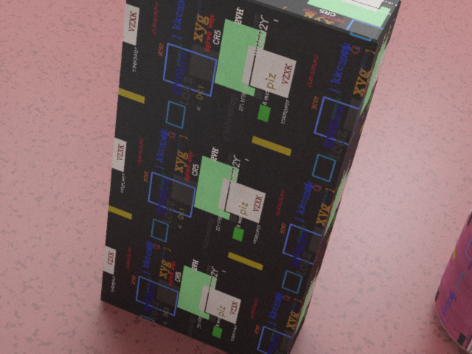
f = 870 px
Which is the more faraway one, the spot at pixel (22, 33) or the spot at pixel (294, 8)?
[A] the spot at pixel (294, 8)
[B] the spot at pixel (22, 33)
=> [B] the spot at pixel (22, 33)
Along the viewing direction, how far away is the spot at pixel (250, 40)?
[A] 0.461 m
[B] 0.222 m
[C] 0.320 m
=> [C] 0.320 m
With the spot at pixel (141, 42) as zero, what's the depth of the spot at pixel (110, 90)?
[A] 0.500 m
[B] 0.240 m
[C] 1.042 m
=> [B] 0.240 m
